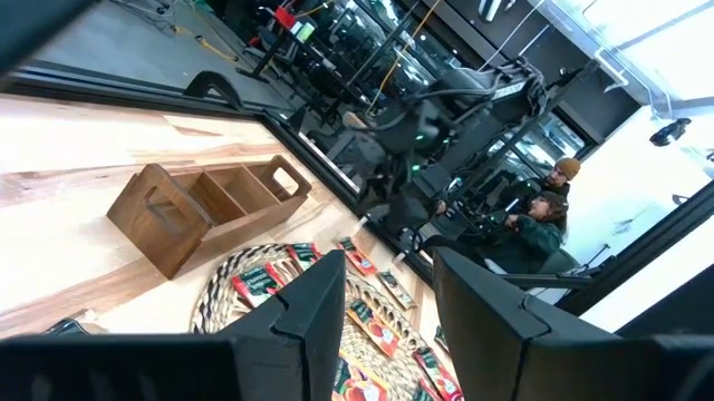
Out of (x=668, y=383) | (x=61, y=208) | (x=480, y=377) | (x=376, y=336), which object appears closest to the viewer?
(x=668, y=383)

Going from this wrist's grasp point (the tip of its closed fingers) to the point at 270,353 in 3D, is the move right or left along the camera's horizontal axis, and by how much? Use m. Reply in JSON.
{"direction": "left", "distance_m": 0.021}

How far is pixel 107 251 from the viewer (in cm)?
27.7

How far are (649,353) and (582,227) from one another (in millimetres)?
4659

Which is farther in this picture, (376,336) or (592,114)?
(592,114)

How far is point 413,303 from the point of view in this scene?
643mm

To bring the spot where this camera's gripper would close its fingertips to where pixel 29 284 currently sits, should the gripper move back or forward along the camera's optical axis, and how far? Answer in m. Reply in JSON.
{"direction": "forward", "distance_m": 0.113}

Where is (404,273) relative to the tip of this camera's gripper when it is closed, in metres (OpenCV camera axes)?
(0.081, 0.120, 0.623)

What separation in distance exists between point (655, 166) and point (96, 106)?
479.0 centimetres

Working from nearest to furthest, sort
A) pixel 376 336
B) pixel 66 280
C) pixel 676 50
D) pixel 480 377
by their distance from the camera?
pixel 480 377, pixel 66 280, pixel 376 336, pixel 676 50

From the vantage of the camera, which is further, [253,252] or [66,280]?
[253,252]

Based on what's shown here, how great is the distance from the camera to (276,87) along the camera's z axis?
3.998m

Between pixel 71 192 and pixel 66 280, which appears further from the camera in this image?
pixel 71 192

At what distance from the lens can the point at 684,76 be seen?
3.531m

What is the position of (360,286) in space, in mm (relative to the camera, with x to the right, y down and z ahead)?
(2, 118, 521)

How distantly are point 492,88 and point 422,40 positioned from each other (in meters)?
3.514

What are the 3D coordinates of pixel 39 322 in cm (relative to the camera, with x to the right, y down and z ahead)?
(-18.8, 6.9, 21.1)

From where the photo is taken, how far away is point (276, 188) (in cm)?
52.8

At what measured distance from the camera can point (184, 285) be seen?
0.305 meters

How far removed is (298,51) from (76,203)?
3.909 m

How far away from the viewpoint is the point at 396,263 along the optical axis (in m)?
0.742

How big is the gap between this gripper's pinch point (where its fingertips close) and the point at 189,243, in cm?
23.9

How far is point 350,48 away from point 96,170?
3.731 m

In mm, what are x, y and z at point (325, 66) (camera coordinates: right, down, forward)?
(-357, -1452, 3771)

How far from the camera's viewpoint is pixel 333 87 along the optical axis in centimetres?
380.4

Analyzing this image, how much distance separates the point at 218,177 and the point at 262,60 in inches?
154.72

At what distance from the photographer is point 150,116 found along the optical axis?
0.465 m
